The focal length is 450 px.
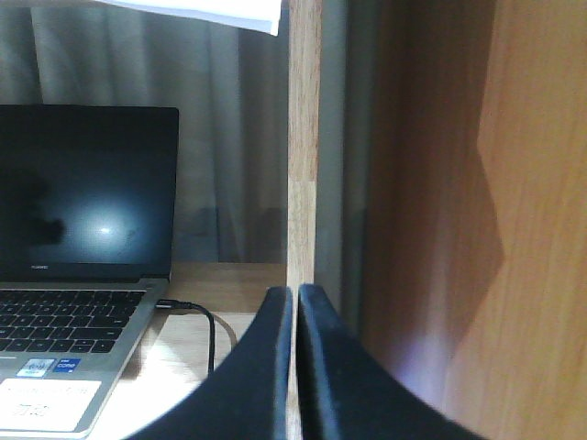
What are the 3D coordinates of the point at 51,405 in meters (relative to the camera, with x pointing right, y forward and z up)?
(-0.186, 0.349, -0.154)

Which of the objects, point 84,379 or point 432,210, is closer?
point 84,379

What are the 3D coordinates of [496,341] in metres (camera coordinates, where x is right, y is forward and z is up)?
(0.154, 0.350, -0.105)

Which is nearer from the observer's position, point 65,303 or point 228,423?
point 228,423

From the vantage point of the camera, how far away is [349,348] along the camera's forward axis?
0.086 metres

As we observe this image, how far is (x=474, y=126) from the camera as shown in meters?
0.373

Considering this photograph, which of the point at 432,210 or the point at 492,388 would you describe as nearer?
the point at 492,388

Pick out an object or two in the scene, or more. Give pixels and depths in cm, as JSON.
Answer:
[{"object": "wooden side panel", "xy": [459, 212], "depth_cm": 40.4}]

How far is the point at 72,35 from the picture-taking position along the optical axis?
23.86 inches

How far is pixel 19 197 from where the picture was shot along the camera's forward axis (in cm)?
55.0

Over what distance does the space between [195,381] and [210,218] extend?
12.83 inches

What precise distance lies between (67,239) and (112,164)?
0.104m

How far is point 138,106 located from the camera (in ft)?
2.033

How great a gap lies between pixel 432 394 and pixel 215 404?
50.8 cm

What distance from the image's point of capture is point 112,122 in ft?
1.873

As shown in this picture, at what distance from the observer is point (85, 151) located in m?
0.560

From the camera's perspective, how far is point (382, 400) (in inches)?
2.72

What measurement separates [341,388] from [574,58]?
0.942ft
